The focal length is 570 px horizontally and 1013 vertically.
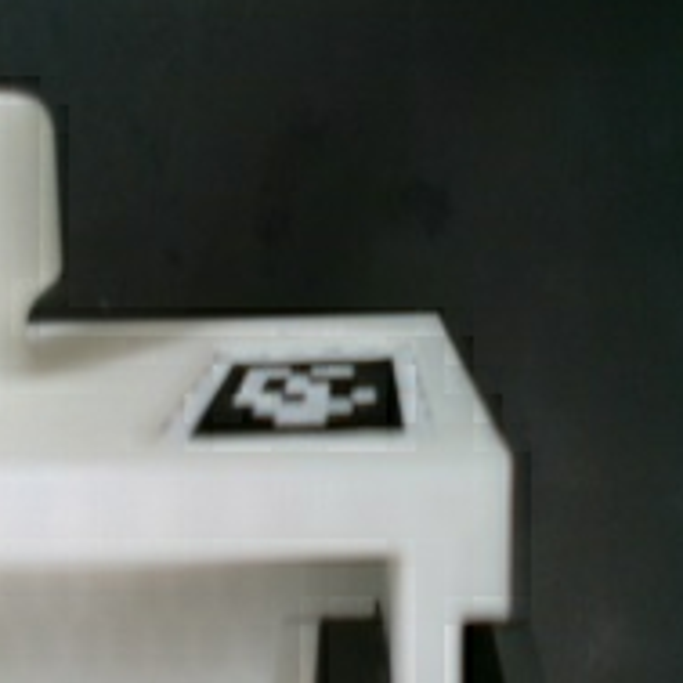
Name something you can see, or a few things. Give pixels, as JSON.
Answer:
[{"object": "tray", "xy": [171, 504]}]

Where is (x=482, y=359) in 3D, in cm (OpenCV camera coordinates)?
(3.2, 0.2, 13.0)

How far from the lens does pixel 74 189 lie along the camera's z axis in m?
0.13

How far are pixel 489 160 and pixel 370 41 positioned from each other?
29 millimetres

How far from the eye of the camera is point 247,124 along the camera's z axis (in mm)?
125

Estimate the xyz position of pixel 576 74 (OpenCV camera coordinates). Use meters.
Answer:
(0.050, -0.032, 0.120)

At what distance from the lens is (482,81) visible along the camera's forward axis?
12.1cm

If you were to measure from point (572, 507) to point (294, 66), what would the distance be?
0.284ft

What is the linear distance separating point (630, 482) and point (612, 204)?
0.125 feet

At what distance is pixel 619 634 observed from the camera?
0.456 ft

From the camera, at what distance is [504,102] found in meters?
0.12

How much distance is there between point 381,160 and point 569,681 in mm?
87

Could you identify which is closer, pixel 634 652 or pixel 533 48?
pixel 533 48

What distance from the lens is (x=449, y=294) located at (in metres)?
0.13

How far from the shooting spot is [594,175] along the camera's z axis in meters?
0.12

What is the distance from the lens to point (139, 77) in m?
0.12
